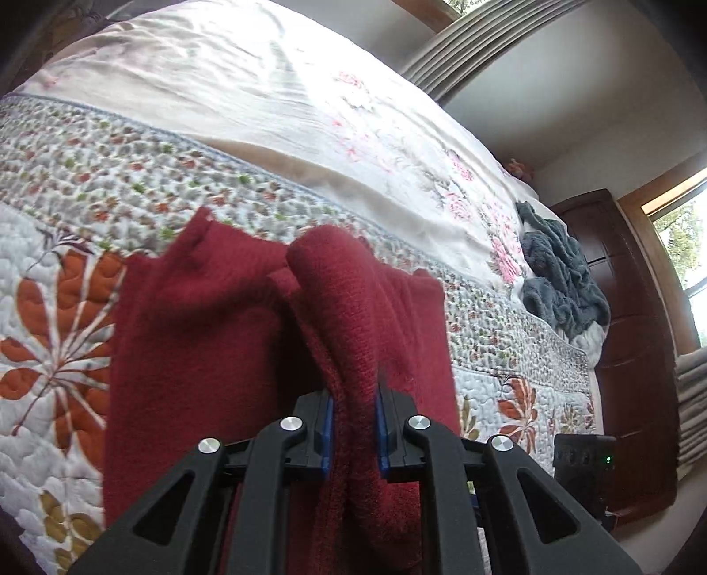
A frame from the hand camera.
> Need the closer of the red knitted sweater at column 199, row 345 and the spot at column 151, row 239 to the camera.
the red knitted sweater at column 199, row 345
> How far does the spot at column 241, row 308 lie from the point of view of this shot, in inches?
about 5.6 in
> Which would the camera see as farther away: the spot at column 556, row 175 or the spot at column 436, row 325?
the spot at column 556, row 175
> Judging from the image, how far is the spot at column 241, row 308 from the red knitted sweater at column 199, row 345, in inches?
about 1.3 in
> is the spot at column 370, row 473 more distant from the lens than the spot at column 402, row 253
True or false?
false
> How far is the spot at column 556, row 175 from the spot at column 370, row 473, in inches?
about 83.8 in
